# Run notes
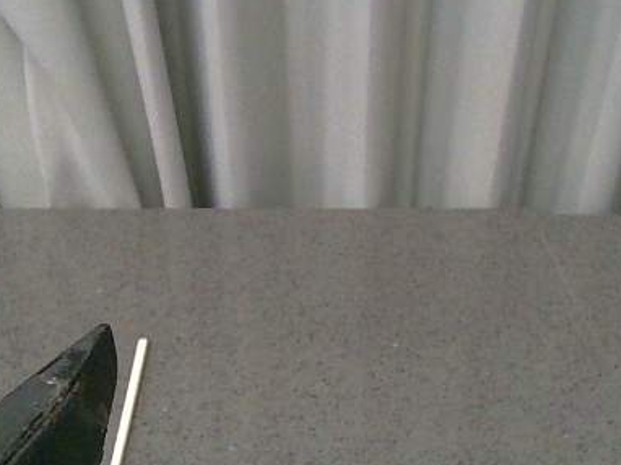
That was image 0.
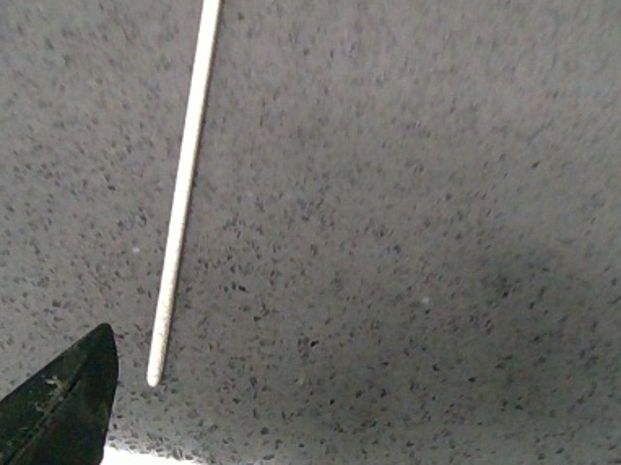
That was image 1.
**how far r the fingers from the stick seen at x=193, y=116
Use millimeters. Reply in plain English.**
The distance from the fingertips to the stick seen at x=193, y=116 is 163 millimeters.

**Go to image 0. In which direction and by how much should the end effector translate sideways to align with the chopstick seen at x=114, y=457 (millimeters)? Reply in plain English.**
Taken left-right from the claw, the chopstick seen at x=114, y=457 is located 137 millimeters left.

